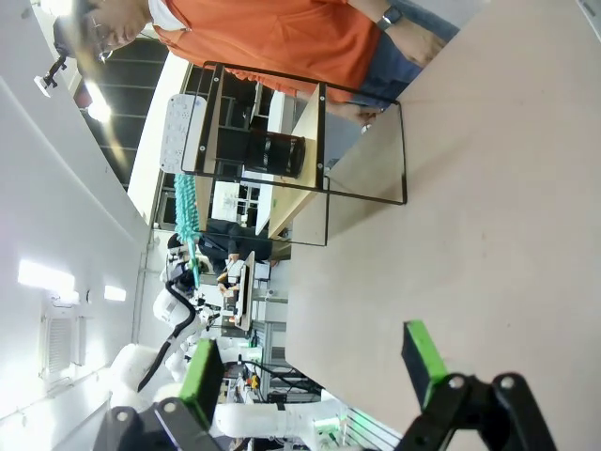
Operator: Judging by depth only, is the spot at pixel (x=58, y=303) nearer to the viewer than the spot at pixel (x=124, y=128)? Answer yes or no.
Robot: Yes
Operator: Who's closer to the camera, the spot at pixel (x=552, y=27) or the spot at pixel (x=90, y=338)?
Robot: spot at pixel (x=552, y=27)
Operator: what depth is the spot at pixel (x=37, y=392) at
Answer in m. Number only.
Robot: 1.96
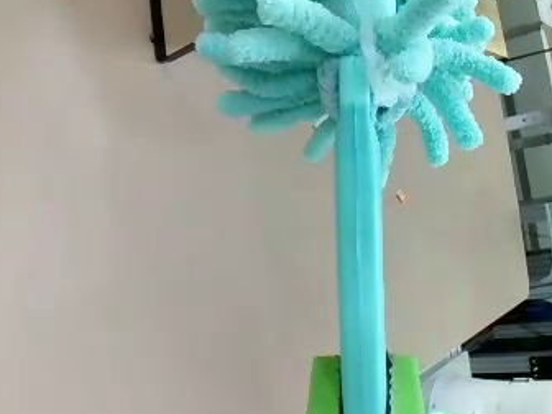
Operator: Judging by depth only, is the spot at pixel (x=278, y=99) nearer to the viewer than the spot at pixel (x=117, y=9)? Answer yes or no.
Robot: Yes
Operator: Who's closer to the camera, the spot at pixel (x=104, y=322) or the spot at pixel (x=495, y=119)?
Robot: spot at pixel (x=104, y=322)
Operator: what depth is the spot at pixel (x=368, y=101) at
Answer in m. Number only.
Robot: 0.13
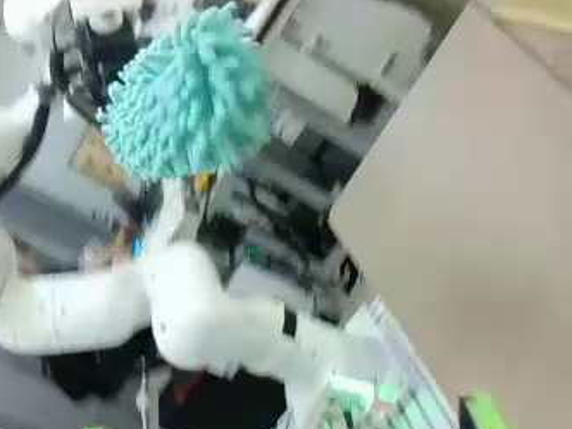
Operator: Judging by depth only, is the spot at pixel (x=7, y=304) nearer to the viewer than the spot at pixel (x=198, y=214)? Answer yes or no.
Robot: Yes
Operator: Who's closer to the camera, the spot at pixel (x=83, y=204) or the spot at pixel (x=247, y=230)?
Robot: spot at pixel (x=247, y=230)
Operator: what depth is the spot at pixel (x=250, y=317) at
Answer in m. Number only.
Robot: 0.88
